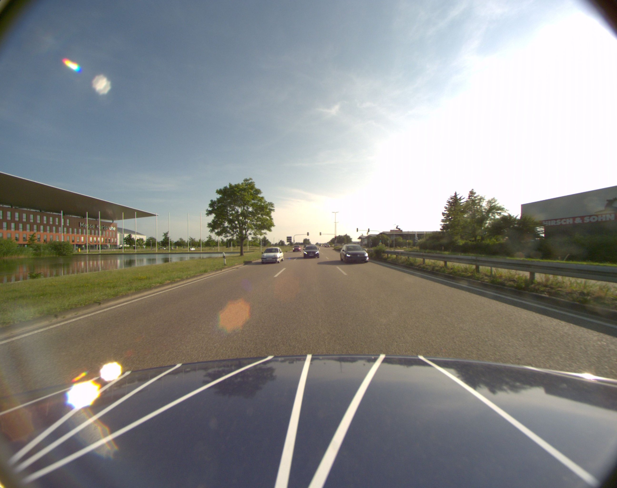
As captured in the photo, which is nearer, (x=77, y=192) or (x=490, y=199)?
(x=490, y=199)

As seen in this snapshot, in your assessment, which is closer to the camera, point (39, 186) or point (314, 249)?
point (314, 249)

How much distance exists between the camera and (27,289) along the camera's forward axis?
33.1ft

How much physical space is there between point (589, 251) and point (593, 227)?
1285 cm

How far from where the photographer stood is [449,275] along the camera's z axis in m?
9.06

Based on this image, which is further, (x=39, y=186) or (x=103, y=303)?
(x=39, y=186)

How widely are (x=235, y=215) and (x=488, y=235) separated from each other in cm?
4521

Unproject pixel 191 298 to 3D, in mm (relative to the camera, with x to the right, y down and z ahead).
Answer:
(-3978, 1741, 7312)

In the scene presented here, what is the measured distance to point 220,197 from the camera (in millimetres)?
35364

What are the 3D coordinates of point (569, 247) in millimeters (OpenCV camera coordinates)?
(29172, 154, 24323)

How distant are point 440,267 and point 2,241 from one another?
255 feet

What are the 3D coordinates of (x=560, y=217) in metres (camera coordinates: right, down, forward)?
(39.16, -4.45, 33.76)

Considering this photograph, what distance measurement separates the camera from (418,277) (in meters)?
10.0

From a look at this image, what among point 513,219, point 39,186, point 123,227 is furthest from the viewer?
point 39,186

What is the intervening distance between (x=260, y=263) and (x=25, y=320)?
15.3 metres

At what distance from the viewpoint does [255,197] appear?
35359 millimetres

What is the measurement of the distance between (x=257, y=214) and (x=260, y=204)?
164 cm

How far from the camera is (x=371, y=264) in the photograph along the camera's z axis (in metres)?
16.6

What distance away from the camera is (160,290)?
8.33m

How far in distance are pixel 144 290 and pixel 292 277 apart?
611 cm

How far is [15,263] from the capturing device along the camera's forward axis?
45209 millimetres

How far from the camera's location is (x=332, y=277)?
1103 cm

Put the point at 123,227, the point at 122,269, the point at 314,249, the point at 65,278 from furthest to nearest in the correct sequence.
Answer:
1. the point at 123,227
2. the point at 314,249
3. the point at 122,269
4. the point at 65,278
